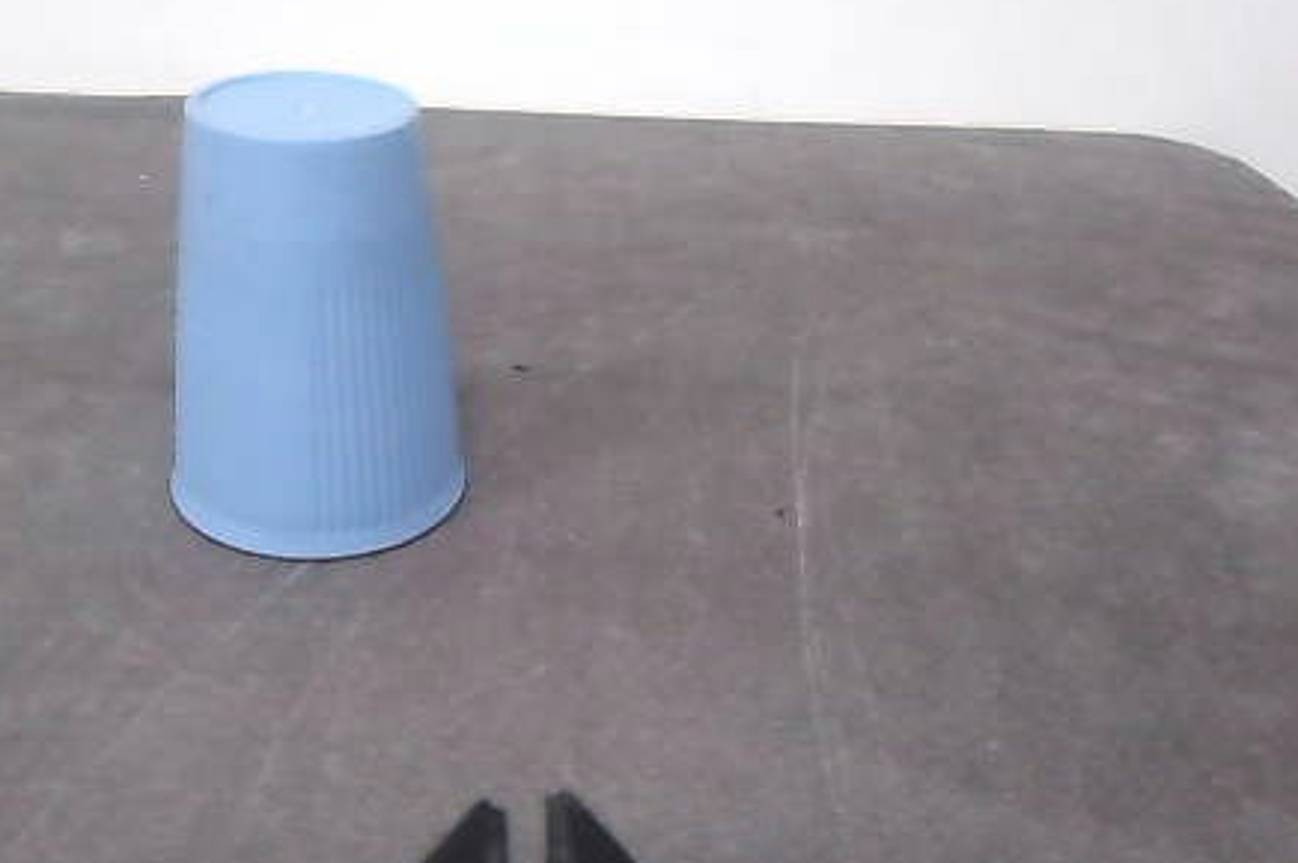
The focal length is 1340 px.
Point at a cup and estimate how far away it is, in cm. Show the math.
Location: (314, 400)
Endpoints: (320, 72), (320, 557)
Apparent size = 557 - 72 = 485 px
True size ≈ 12.3 cm
Distance = focal length × true size / apparent size = 1340 × 12.3 / 485 = 34.0 cm
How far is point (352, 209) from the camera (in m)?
0.317
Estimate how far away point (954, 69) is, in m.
0.677
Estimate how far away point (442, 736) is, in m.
0.300
